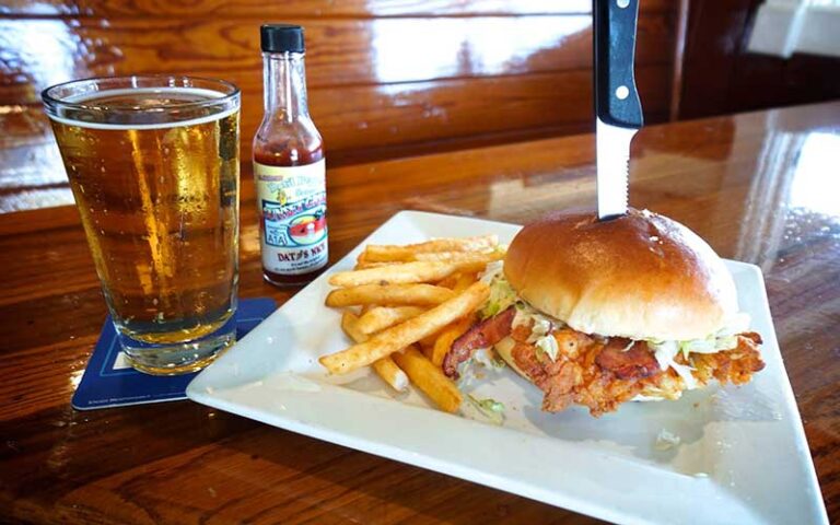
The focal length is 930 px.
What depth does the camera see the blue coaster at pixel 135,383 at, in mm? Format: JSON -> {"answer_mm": 451}
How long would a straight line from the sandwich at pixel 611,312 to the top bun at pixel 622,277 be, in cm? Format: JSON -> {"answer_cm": 1.7}
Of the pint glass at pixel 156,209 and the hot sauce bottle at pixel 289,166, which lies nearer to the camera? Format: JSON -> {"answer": "pint glass"}
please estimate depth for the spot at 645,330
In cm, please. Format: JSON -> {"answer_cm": 44.2}
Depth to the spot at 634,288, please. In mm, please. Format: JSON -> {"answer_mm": 442}
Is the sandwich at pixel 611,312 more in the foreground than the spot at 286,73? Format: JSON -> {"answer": true}
